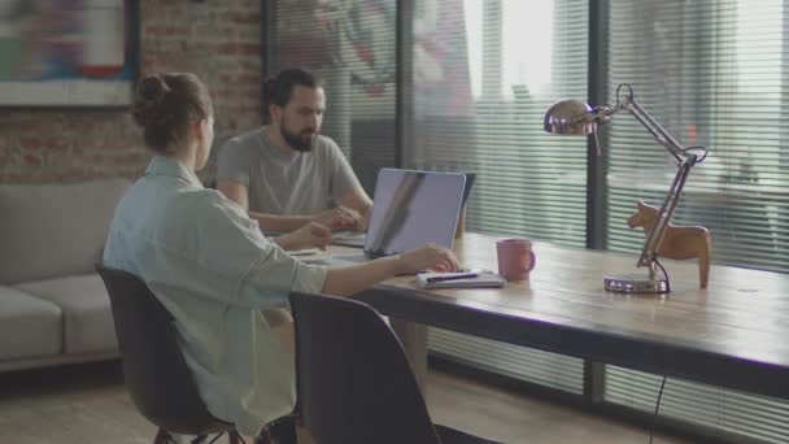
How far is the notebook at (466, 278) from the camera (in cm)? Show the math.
Opposite edges: (417, 280), (504, 279)
Actual span ≈ 21.2 cm
Span in pixels = √((504 − 417)² + (280 − 279)²) = 87 px
Focal length ≈ 1120 px
Distance from the camera = focal length × actual span / span in pixels = 1120 × 21.2 / 87 = 272.9 cm
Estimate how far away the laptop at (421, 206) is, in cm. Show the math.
Opposite edges: (370, 211), (461, 210)
Actual span ≈ 25.7 cm
Span in pixels = √((461 − 370)² + (211 − 210)²) = 91 px
Distance from the camera = focal length × actual span / span in pixels = 1120 × 25.7 / 91 = 316.3 cm
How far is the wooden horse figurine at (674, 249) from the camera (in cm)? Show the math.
Opposite edges: (627, 219), (708, 281)
Actual span ≈ 24.5 cm
Span in pixels = √((708 − 627)² + (281 − 219)²) = 102 px
Distance from the camera = focal length × actual span / span in pixels = 1120 × 24.5 / 102 = 269.0 cm
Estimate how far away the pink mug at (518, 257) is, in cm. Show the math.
Opposite edges: (515, 238), (515, 281)
Actual span ≈ 10.9 cm
Span in pixels = 281 − 238 = 43 px
Distance from the camera = focal length × actual span / span in pixels = 1120 × 10.9 / 43 = 283.9 cm
